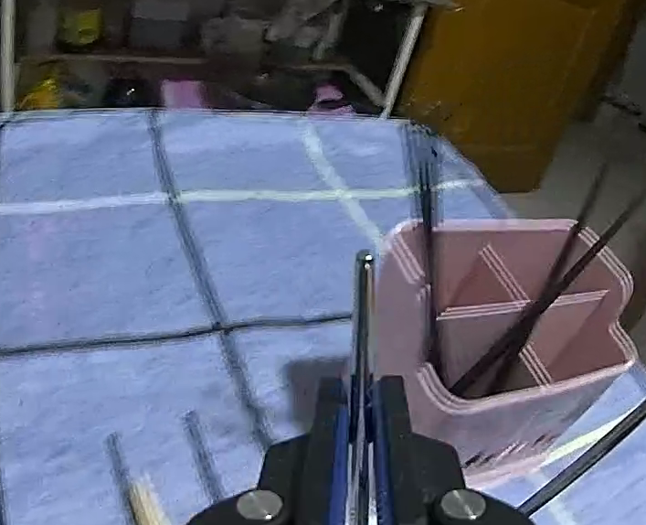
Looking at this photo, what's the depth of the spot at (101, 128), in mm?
Roughly 520 millimetres.
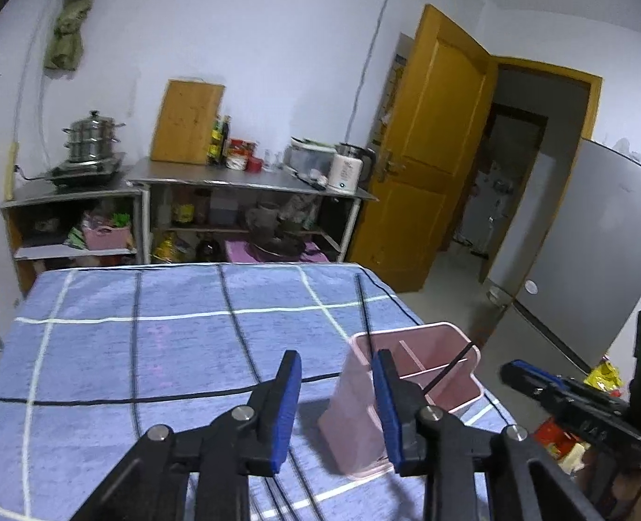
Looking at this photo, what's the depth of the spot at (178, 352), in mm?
Roughly 342 millimetres.
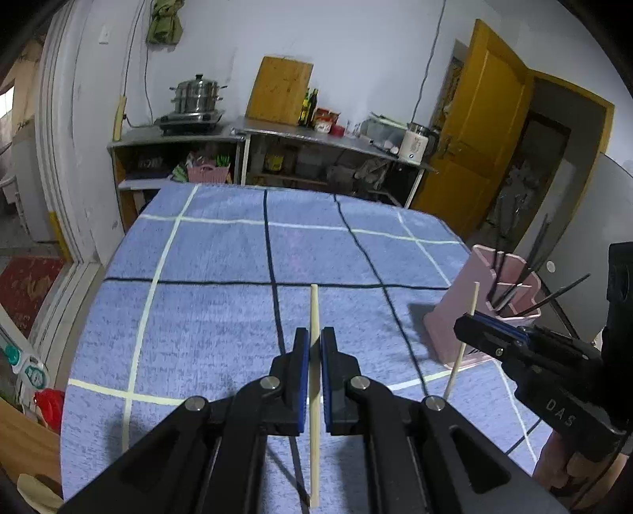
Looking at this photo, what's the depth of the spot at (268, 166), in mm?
Roughly 1383 millimetres.
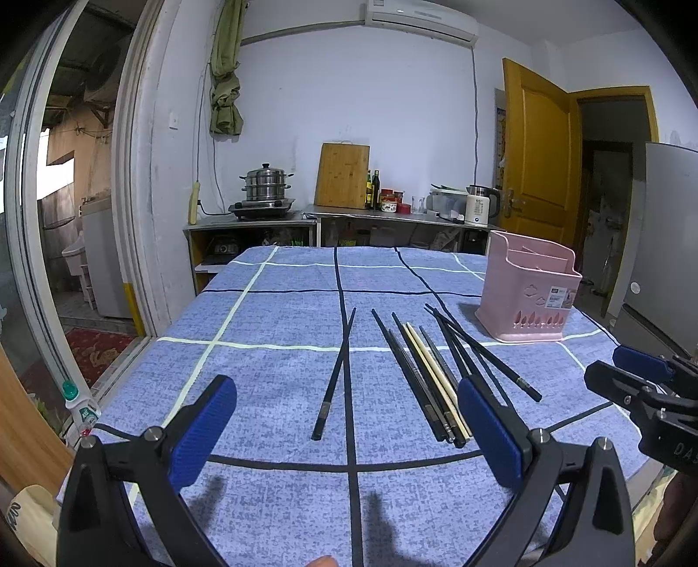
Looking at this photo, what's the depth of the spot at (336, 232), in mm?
Roughly 1622 millimetres.
